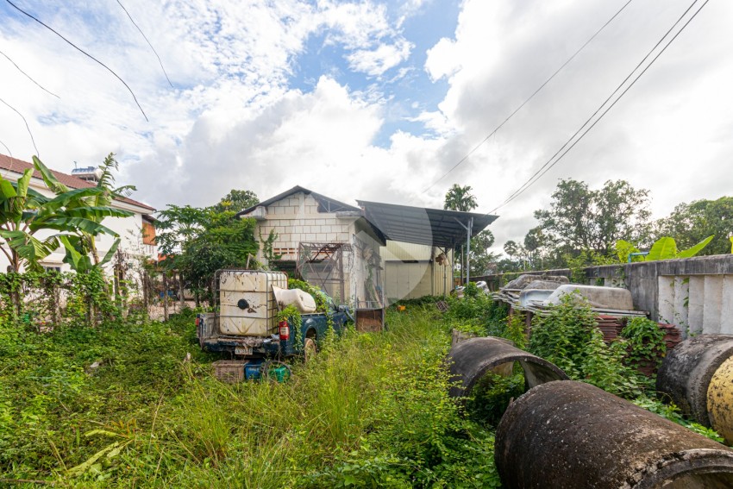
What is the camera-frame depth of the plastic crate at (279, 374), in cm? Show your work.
Edges: (267, 373), (290, 373)
True size across the view ≈ 37.0 cm
Size in the image = 290 - 267 = 23 px
Focal length ≈ 350 px
Depth = focal length × true size / size in the image = 350 × 37.0 / 23 = 563.0 cm
